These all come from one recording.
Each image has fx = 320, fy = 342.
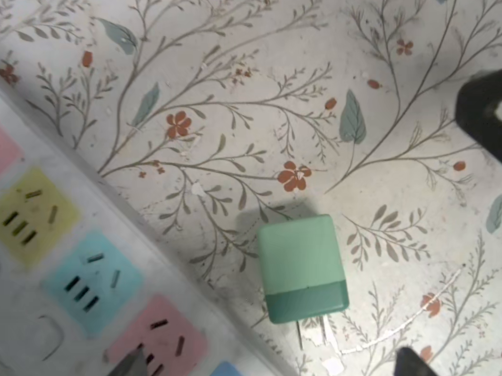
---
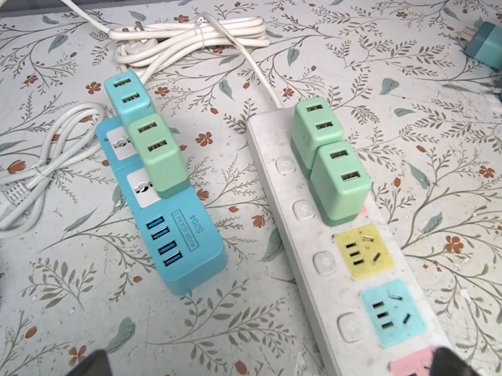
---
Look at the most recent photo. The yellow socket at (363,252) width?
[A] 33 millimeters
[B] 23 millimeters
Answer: A
